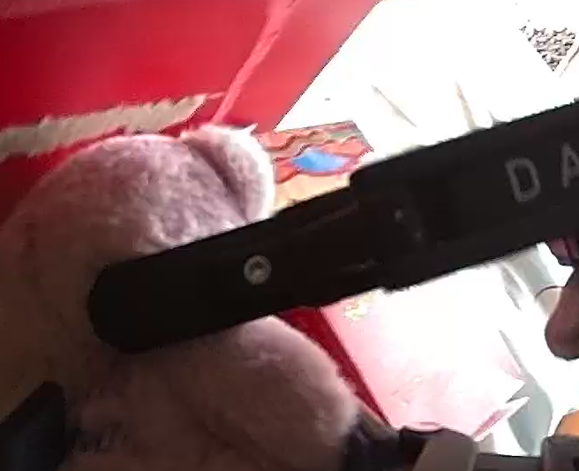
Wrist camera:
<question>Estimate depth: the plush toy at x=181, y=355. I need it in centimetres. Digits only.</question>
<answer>12.9</answer>
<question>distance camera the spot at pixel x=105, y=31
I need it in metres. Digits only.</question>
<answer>0.147</answer>
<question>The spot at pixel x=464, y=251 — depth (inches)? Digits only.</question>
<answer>4.1</answer>
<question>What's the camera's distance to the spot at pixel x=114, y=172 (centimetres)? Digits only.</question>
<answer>13.7</answer>
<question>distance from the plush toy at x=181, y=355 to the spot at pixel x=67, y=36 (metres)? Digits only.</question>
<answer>0.076</answer>
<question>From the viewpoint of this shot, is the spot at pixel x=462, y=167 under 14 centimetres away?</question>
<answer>Yes.</answer>
